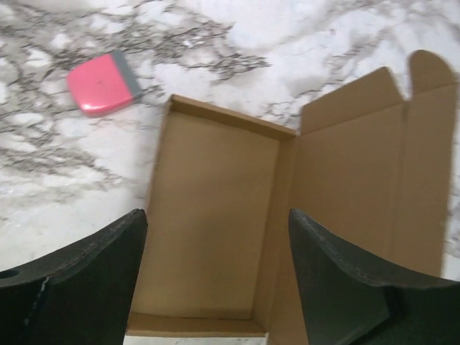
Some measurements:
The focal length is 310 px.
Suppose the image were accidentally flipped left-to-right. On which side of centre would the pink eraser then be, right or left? right
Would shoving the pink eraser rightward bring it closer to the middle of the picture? yes
